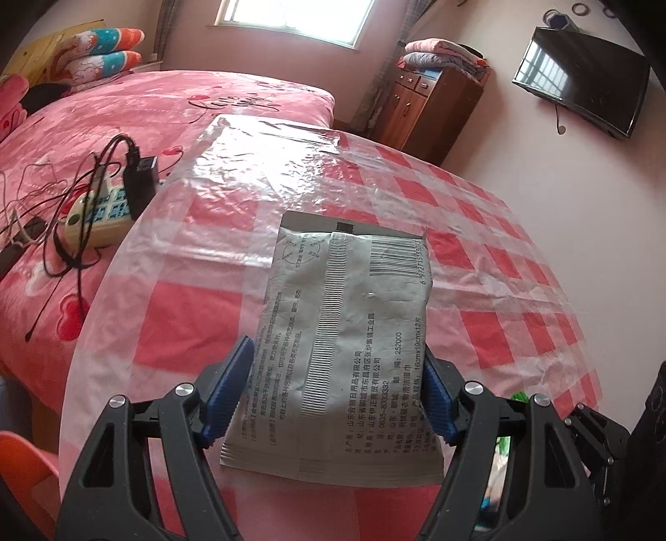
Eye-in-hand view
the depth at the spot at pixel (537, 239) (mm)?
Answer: 750 mm
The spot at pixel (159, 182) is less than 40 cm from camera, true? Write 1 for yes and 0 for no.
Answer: 1
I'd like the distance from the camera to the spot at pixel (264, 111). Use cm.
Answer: 62.6 cm
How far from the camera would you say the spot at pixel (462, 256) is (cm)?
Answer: 25.4 cm
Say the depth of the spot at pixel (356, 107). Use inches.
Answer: 84.0 in
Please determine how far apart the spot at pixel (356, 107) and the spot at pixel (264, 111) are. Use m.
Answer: 1.948 m
